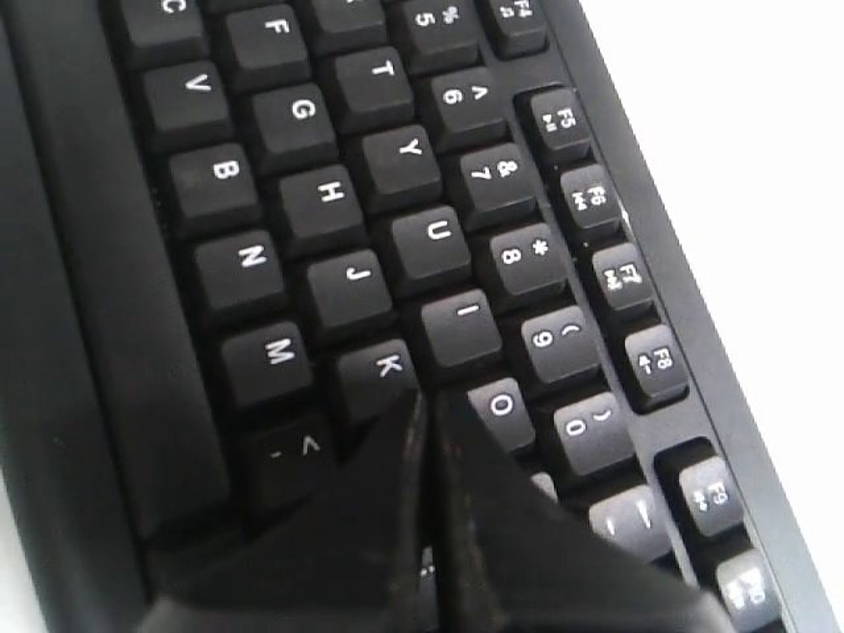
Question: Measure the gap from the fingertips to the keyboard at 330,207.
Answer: approx. 5.6 cm

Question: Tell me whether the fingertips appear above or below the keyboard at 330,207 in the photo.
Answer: below

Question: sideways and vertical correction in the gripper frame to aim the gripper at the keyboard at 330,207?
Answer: left 2.0 cm; up 4.3 cm

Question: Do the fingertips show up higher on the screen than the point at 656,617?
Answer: yes

